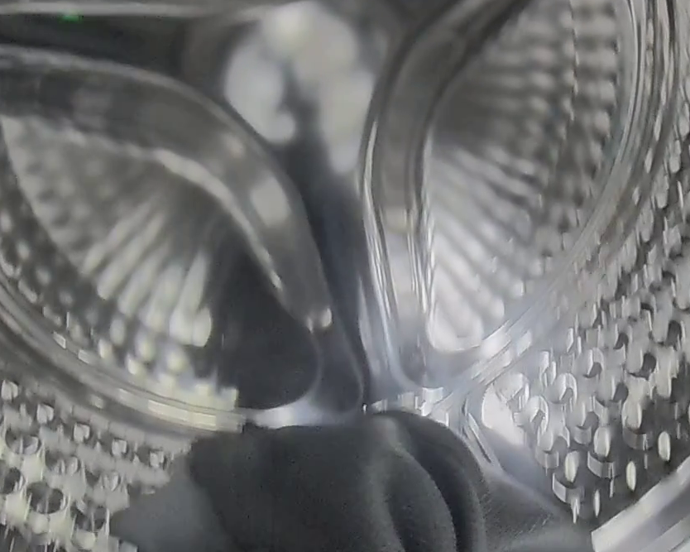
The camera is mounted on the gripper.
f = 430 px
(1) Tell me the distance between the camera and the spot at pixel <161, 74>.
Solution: ~22.0 centimetres
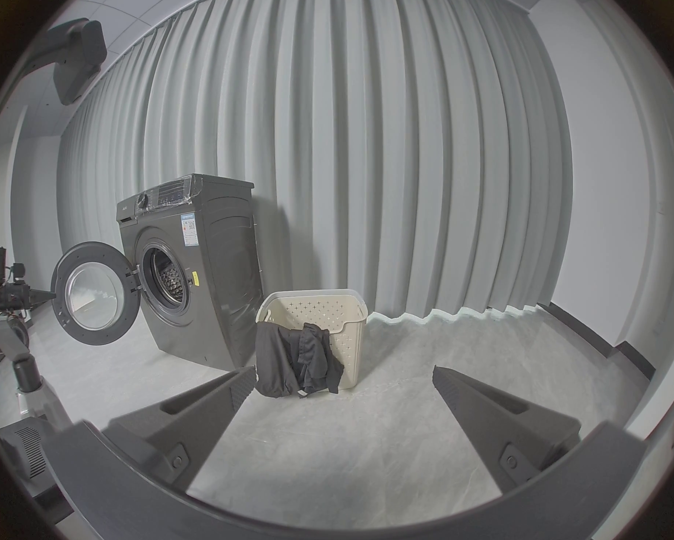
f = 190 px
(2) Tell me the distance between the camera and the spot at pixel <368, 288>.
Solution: ~113.8 centimetres
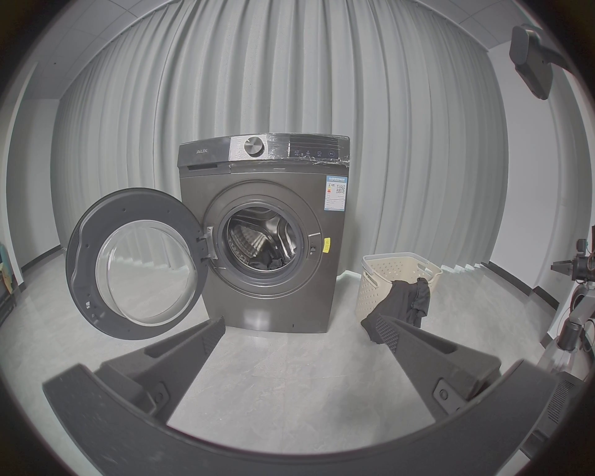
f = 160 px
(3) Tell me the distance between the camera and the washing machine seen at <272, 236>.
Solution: ~86.6 centimetres
